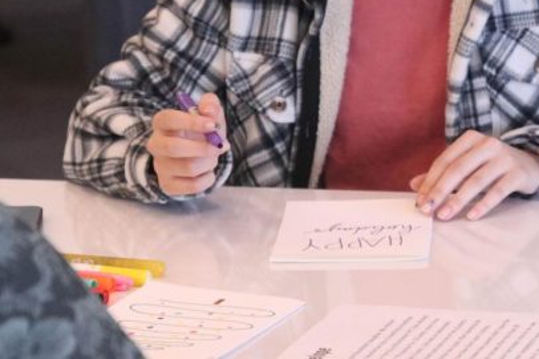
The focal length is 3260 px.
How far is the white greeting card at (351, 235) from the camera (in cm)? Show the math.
Endpoints: (276, 234), (432, 230)
Physical span ≈ 14.2 cm
Span in the image = √((432 − 276)² + (234 − 230)²) = 156 px
Depth = focal length × physical span ÷ span in the image = 3260 × 14.2 ÷ 156 = 296.7 cm
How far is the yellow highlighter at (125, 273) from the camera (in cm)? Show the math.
Endpoints: (71, 267), (152, 276)
Physical span ≈ 7.2 cm
Span in the image = √((152 − 71)² + (276 − 267)²) = 81 px
Depth = focal length × physical span ÷ span in the image = 3260 × 7.2 ÷ 81 = 289.8 cm
